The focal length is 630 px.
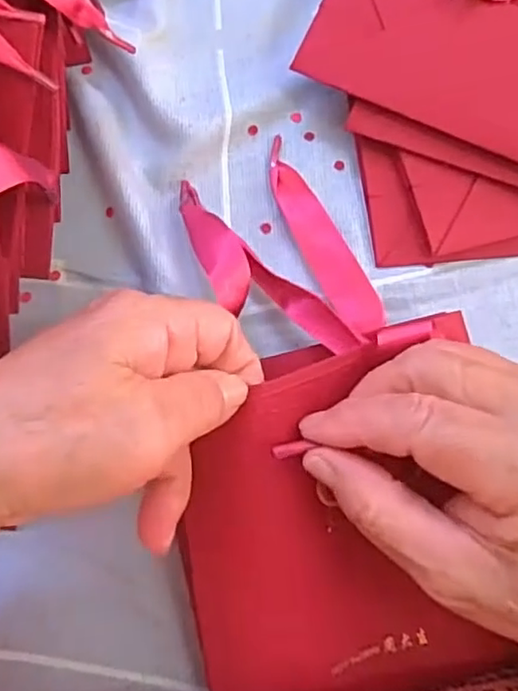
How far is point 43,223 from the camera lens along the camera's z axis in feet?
0.924

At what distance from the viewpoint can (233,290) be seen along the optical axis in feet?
0.869

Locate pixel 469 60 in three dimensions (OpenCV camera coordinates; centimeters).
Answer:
(9.7, -13.3, 28.6)

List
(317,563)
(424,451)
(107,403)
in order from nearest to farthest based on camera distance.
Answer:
1. (107,403)
2. (424,451)
3. (317,563)

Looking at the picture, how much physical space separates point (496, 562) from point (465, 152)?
17.6 centimetres

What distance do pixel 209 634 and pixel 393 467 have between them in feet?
0.339

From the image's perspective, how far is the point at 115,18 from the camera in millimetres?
301

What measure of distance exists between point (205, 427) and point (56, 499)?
0.051 m

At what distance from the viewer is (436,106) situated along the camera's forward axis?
29.1cm

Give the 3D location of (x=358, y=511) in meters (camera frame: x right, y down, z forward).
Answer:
(0.031, 0.052, 0.226)

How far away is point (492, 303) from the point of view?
1.019ft

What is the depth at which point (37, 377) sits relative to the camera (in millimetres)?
184

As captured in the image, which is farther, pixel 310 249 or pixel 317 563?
pixel 310 249

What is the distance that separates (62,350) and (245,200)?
0.487 ft

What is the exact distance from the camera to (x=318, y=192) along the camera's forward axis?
30.9cm

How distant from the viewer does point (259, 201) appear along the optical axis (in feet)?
1.007

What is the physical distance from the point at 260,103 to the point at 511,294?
15.1 centimetres

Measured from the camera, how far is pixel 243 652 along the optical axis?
0.272m

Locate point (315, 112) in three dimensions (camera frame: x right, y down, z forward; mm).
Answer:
(29, -121, 316)

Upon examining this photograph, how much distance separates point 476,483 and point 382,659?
0.111 metres

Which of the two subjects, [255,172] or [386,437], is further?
[255,172]

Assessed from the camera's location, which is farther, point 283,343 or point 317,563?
point 283,343

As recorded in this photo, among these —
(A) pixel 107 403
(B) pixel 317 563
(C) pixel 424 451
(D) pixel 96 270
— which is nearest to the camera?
(A) pixel 107 403
